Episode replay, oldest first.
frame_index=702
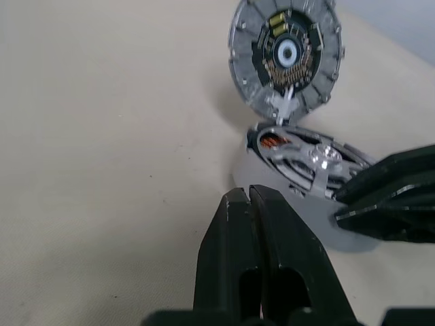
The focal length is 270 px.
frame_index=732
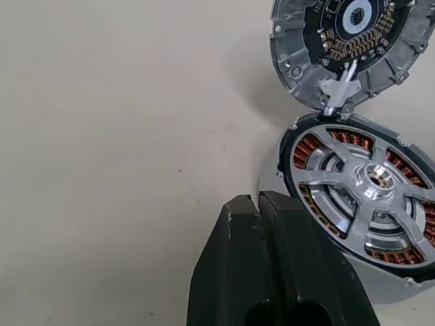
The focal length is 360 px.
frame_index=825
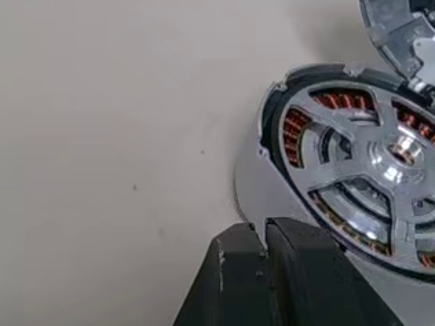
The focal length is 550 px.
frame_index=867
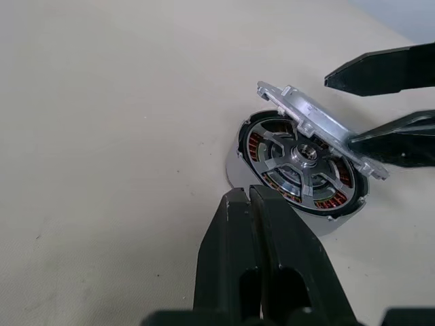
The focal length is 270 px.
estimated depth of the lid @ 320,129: 5.8 inches
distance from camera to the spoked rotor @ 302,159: 6.3 inches
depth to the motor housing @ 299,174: 6.1 inches
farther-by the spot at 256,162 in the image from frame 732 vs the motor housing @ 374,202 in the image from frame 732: 1.7 inches
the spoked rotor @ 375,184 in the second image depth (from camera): 6.3 inches
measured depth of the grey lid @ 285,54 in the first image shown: 7.1 inches
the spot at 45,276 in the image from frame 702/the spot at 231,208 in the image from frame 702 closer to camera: the spot at 231,208 in the image from frame 702
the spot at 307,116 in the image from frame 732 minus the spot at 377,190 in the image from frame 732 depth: 0.9 inches
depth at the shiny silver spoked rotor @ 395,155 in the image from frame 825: 6.9 inches
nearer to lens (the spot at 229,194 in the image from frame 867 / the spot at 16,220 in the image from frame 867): the spot at 229,194 in the image from frame 867
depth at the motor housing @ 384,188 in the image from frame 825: 6.5 inches
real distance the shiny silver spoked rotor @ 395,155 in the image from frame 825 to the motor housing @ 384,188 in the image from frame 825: 0.6 inches
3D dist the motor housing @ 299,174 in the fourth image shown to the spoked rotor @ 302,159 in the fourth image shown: 0.4 inches
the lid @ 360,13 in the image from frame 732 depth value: 6.8 inches
